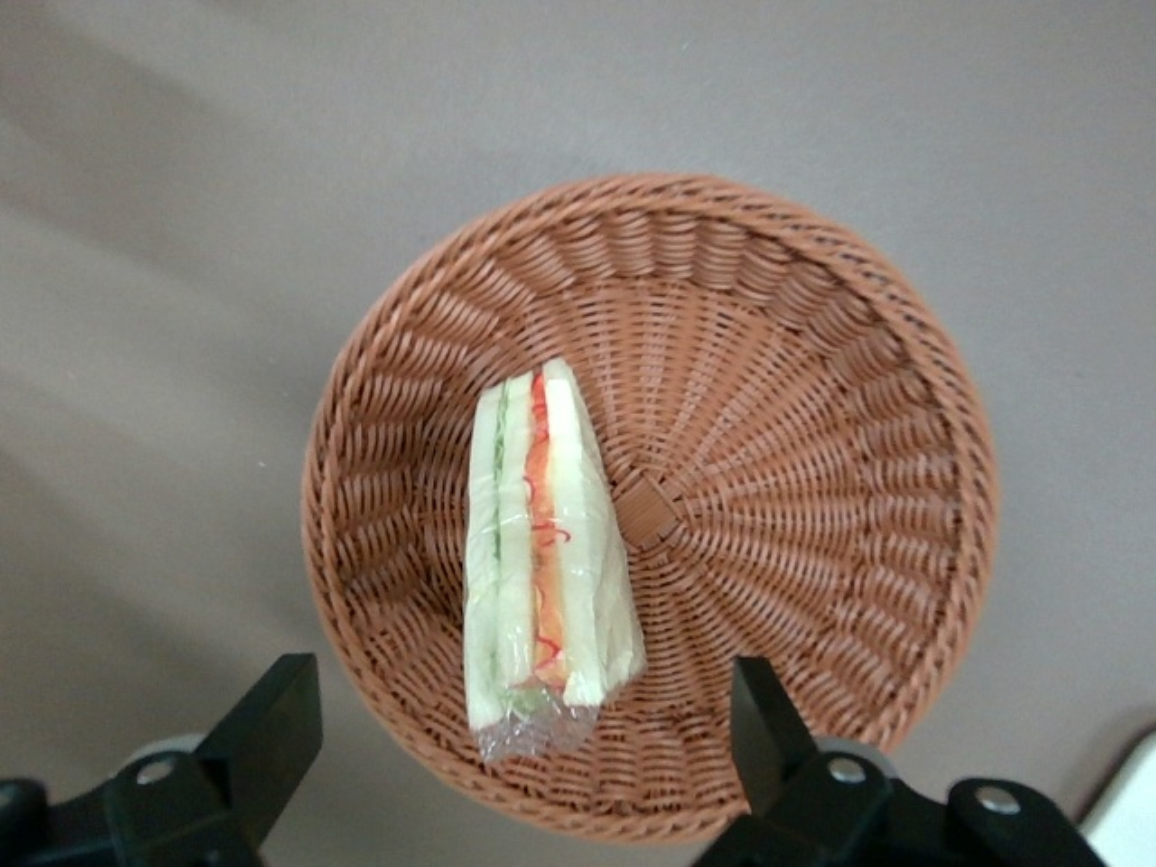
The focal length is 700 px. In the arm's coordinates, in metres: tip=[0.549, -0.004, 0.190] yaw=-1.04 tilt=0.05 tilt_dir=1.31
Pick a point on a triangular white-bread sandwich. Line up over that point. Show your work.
Triangular white-bread sandwich: pixel (544, 548)
Where the gripper would land: (557, 554)
Gap right in the picture ~ -0.005 m
Gap up in the picture ~ 0.002 m
Picture right, in the arm's axes = (cos(yaw), sin(yaw)) = (cos(-1.04), sin(-1.04)) = (0.506, -0.862)
Picture up, in the arm's axes = (-sin(yaw), cos(yaw)) = (0.862, 0.506)
Move = gap right * picture right + gap up * picture up = -0.005 * (0.506, -0.862) + 0.002 * (0.862, 0.506) = (-0.001, 0.005) m
Goal = tip + move = (0.549, -0.004) + (-0.001, 0.005) = (0.548, 0.001) m
Length of the move = sqrt((-0.001)**2 + 0.005**2) = 0.005 m
Lined up before moving (within 0.02 m)? 0.005 < 0.02, so yes
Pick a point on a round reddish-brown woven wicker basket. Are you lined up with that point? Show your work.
Round reddish-brown woven wicker basket: pixel (795, 416)
Where the gripper would land: (557, 554)
Gap right in the picture ~ 0.106 m
Gap up in the picture ~ 0.042 m
Picture right, in the arm's axes = (cos(yaw), sin(yaw)) = (cos(-1.04), sin(-1.04)) = (0.506, -0.862)
Picture up, in the arm's axes = (-sin(yaw), cos(yaw)) = (0.862, 0.506)
Move = gap right * picture right + gap up * picture up = 0.106 * (0.506, -0.862) + 0.042 * (0.862, 0.506) = (0.090, -0.070) m
Goal = tip + move = (0.549, -0.004) + (0.090, -0.070) = (0.639, -0.074) m
Length of the move = sqrt(0.090**2 + (-0.070)**2) = 0.114 m
Lined up (within 0.02 m)? 0.114 >= 0.02, so no
